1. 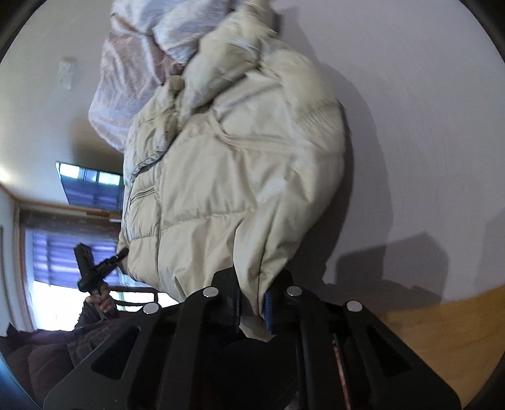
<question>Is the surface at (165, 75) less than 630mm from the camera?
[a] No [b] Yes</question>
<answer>[b] Yes</answer>
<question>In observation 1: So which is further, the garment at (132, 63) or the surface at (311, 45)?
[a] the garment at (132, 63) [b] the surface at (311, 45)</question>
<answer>[a] the garment at (132, 63)</answer>
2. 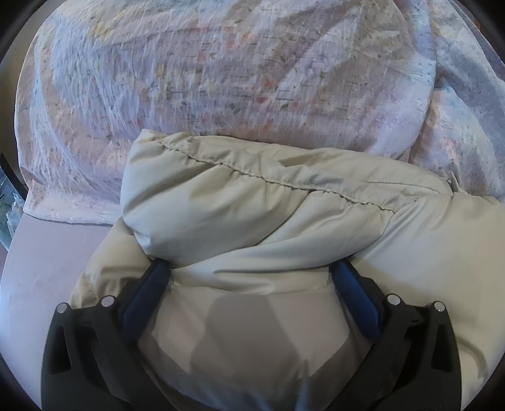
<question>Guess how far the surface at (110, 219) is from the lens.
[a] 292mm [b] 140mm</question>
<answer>[a] 292mm</answer>
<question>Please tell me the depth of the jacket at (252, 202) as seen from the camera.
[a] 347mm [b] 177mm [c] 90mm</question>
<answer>[c] 90mm</answer>
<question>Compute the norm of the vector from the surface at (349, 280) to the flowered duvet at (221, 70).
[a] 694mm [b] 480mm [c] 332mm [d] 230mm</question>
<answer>[d] 230mm</answer>
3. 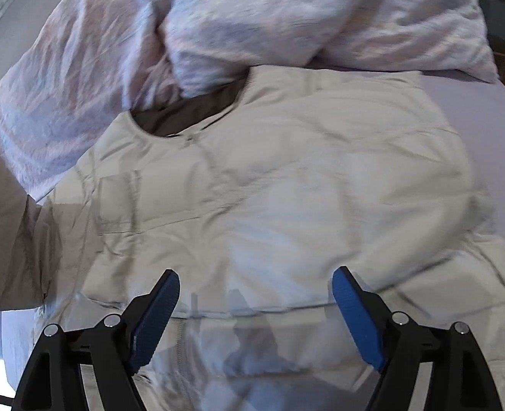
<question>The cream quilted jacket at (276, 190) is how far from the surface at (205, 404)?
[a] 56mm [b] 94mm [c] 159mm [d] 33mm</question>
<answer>[c] 159mm</answer>
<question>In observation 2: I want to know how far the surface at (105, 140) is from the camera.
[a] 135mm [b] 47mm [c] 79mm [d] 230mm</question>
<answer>[d] 230mm</answer>
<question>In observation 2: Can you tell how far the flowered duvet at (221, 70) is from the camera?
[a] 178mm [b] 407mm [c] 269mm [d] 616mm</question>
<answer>[a] 178mm</answer>
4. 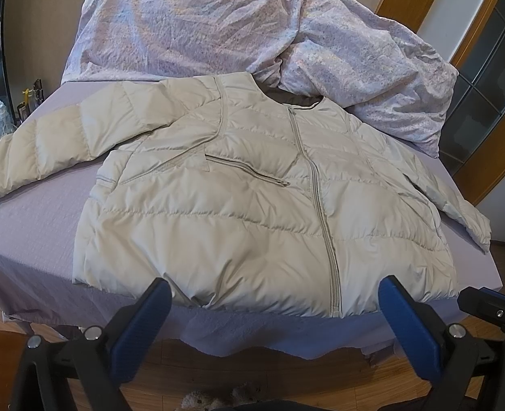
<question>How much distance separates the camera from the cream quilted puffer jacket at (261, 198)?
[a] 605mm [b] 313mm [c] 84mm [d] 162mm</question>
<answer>[b] 313mm</answer>
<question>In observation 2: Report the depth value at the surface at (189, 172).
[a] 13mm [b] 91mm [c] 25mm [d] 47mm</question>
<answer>[b] 91mm</answer>
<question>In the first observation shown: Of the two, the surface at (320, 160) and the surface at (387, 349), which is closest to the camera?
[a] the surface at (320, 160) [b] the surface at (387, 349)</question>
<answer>[b] the surface at (387, 349)</answer>
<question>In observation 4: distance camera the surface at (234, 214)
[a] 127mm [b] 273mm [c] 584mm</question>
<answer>[b] 273mm</answer>
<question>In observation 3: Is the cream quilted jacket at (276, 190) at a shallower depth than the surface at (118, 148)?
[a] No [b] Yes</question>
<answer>[b] Yes</answer>
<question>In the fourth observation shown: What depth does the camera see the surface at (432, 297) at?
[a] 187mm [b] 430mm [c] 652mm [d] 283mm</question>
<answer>[d] 283mm</answer>
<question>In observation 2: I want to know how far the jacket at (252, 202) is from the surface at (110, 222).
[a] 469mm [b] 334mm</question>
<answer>[b] 334mm</answer>
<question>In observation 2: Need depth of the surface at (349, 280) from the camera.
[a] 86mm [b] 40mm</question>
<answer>[a] 86mm</answer>
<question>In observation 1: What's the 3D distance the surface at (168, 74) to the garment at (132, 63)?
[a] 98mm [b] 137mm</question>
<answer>[b] 137mm</answer>
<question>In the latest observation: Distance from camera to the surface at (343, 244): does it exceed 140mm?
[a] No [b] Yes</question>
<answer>[b] Yes</answer>
